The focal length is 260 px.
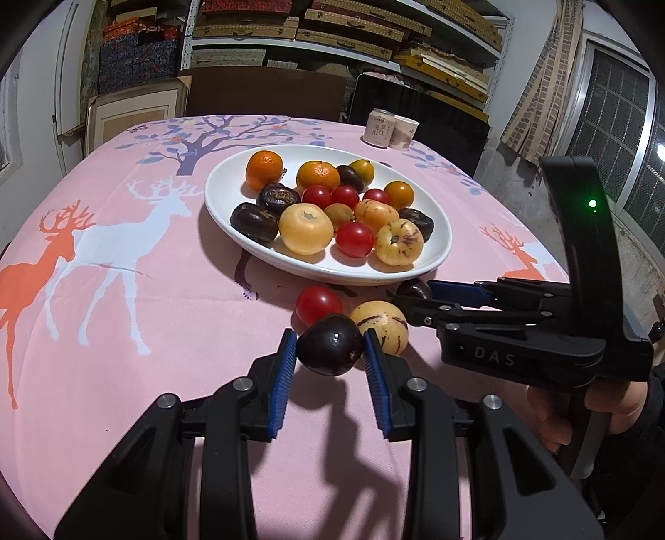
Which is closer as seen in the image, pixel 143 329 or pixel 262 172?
pixel 143 329

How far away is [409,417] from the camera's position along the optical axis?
0.067 meters

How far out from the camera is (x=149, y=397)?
10.5 centimetres

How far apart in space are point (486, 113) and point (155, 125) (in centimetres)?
195.3

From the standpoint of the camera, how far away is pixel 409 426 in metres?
0.064

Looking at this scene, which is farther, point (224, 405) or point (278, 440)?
point (278, 440)

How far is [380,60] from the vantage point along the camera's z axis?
1.043 m

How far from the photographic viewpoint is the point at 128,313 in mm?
135

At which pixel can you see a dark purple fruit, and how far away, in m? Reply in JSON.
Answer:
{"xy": [328, 353], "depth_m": 0.109}

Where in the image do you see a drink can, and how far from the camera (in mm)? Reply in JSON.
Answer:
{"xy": [379, 128], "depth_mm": 517}

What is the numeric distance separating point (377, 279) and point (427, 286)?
5.3cm

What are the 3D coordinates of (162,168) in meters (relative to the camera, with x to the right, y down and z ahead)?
(-0.234, -0.148, 0.282)

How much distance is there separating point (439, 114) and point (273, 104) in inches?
37.92

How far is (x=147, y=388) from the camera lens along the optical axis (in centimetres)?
10.8

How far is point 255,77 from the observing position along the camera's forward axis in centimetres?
98.1

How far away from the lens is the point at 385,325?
146 mm

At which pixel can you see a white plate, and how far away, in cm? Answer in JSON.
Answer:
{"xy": [333, 272], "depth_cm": 15.9}

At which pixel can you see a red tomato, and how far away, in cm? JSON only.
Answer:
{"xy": [318, 305], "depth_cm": 15.6}

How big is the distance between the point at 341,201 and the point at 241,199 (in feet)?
0.341

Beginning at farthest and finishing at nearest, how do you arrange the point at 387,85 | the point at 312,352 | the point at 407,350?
the point at 387,85 > the point at 407,350 > the point at 312,352

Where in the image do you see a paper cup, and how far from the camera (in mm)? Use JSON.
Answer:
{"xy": [405, 132], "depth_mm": 541}

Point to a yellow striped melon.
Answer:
(380, 324)

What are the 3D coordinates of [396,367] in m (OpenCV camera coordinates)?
(0.026, 0.036, 0.090)
